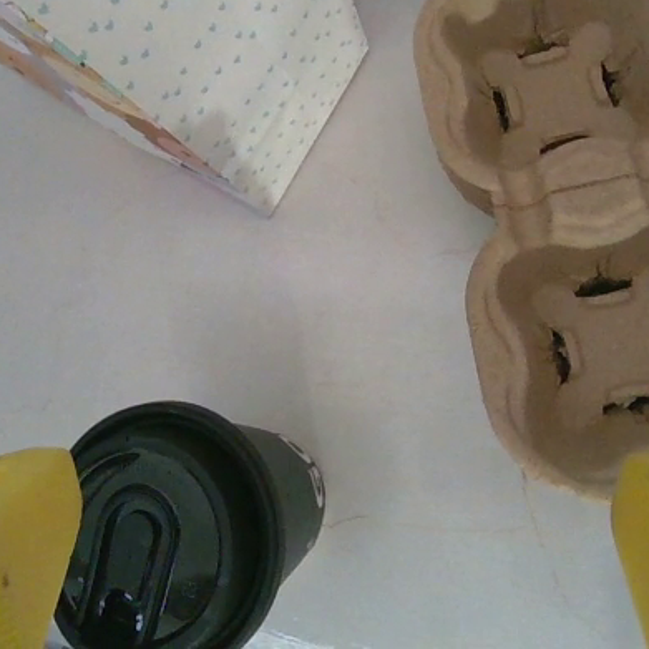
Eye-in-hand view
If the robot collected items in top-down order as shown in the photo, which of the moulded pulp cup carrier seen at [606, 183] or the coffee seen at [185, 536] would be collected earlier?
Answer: the moulded pulp cup carrier
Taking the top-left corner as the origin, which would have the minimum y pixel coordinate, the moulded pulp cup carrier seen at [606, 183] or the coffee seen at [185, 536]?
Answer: the moulded pulp cup carrier
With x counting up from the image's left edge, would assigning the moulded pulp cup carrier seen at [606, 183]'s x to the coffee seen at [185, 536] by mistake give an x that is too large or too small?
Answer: too large
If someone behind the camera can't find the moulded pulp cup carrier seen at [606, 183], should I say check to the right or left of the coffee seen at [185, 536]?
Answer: right
